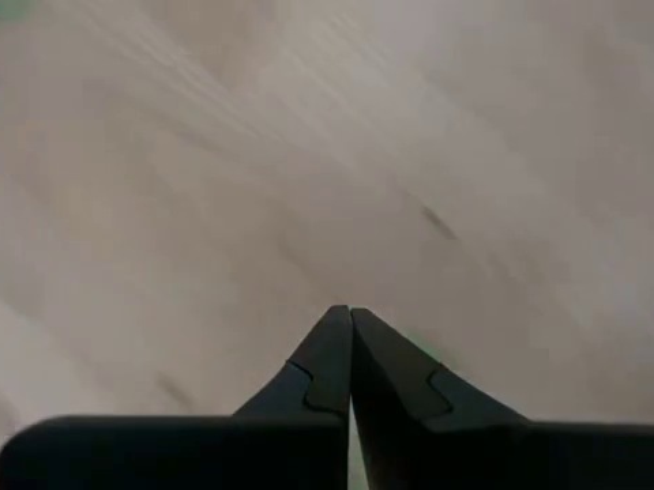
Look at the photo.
[INFO] more distant: the surface at (82, 360) or the surface at (139, 25): The surface at (82, 360)
[INFO] the surface at (290, 287) depth value: 0.17 meters
[INFO] the surface at (90, 306) depth: 0.19 meters
